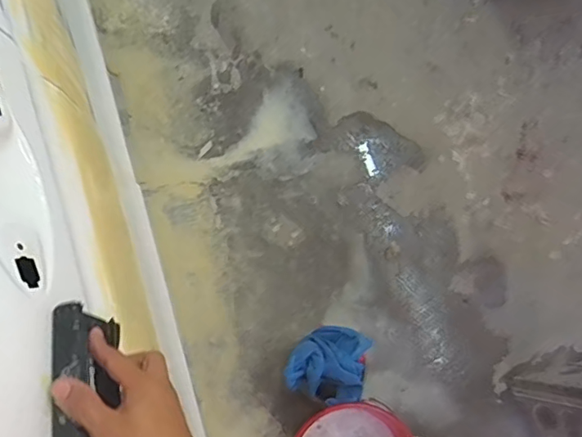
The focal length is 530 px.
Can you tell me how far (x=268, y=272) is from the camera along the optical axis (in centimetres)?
139.5

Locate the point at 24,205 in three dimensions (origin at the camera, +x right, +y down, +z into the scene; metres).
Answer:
(-0.247, -0.012, 0.489)

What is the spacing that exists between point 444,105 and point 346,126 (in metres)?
0.300

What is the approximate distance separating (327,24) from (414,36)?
266 mm

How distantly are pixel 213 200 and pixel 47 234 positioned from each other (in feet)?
3.101

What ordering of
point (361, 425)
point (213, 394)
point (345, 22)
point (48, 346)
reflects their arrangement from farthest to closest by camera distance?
point (345, 22) → point (213, 394) → point (361, 425) → point (48, 346)

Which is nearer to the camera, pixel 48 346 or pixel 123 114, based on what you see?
pixel 48 346

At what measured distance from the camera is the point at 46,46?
2.231 ft

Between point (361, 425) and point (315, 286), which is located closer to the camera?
point (361, 425)

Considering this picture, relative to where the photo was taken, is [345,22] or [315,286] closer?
[315,286]

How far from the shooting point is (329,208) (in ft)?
4.773

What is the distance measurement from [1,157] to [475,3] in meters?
1.651

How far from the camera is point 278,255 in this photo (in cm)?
140.8

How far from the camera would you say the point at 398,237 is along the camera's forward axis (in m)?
1.445

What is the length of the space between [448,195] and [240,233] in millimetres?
589

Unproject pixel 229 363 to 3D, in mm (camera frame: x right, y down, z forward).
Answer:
(-155, 364, 1323)

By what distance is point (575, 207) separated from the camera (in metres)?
1.477

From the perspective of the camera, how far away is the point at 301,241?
4.648 feet

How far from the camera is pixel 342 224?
144.7 centimetres

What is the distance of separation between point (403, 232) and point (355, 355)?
1.490 ft

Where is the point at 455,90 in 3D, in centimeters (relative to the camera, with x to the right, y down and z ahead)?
(48.5, -37.6, 155.0)

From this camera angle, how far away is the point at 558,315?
1404 millimetres

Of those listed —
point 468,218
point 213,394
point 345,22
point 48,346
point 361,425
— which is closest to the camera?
point 48,346
